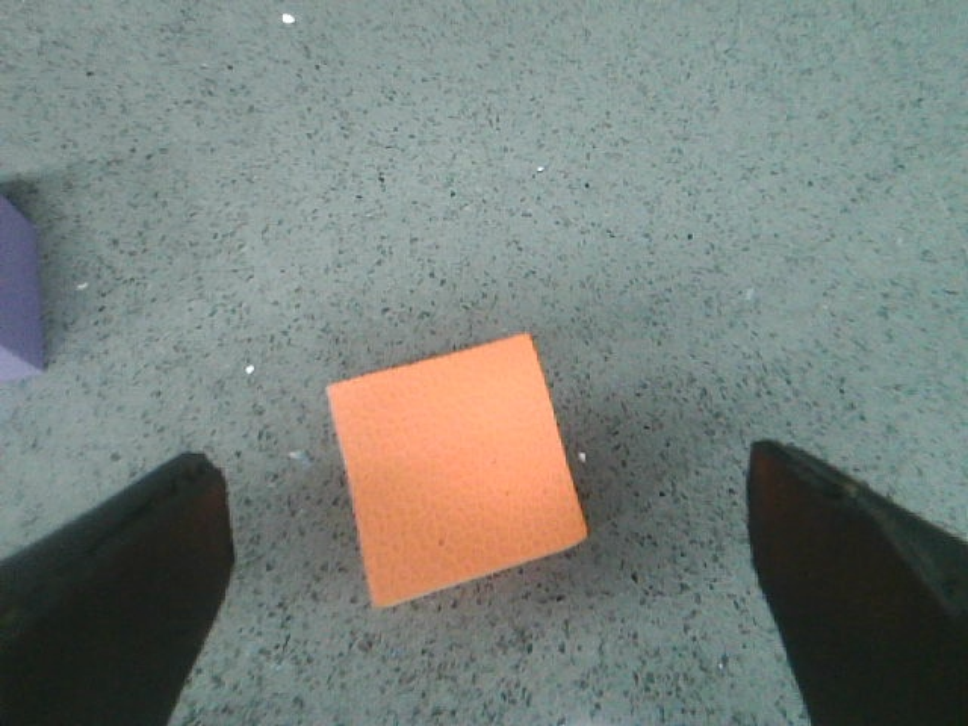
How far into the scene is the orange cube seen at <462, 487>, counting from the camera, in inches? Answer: about 7.7 in
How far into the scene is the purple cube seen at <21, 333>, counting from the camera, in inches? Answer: about 9.8 in
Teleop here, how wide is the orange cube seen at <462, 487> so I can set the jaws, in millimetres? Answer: about 57 mm
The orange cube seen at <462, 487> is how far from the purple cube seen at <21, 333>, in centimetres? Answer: about 16.3 cm
